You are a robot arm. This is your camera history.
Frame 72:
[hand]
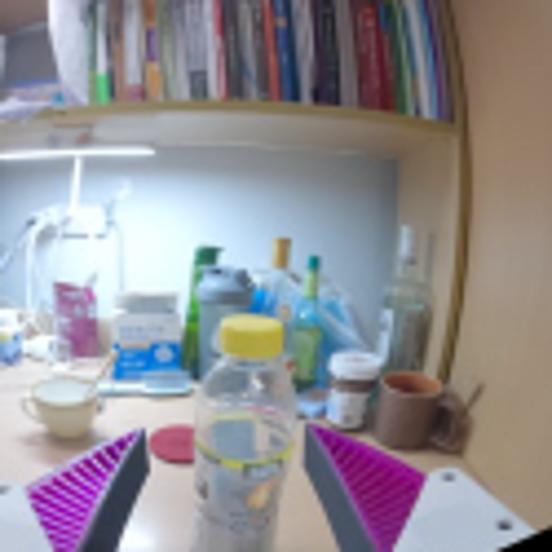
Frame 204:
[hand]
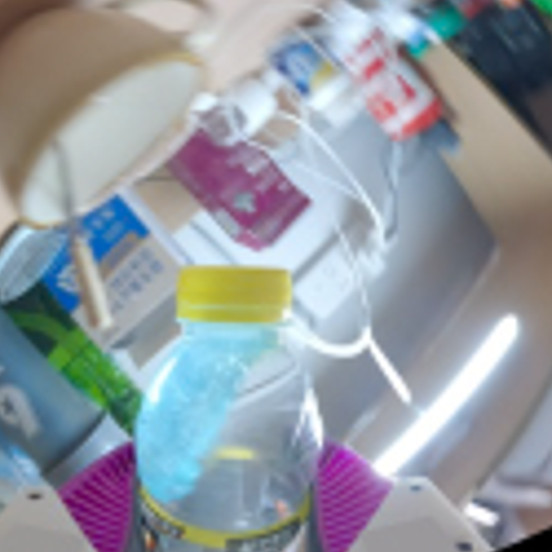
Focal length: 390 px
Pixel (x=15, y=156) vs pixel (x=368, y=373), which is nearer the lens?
Pixel (x=15, y=156)

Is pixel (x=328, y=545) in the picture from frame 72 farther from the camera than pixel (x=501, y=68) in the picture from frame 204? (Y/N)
N

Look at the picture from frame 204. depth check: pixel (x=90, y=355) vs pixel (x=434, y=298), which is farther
Pixel (x=434, y=298)

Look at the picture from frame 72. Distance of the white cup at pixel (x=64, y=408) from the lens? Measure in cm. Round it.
41cm

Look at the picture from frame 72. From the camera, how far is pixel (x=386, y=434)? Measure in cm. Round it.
51cm

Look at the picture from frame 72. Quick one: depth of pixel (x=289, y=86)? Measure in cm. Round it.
52cm

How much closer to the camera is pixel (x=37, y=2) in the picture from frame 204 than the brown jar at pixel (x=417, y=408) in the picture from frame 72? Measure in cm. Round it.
39cm

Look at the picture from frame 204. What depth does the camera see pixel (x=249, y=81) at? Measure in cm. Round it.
41cm

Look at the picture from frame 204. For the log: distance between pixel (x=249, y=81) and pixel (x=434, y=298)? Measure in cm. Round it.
52cm

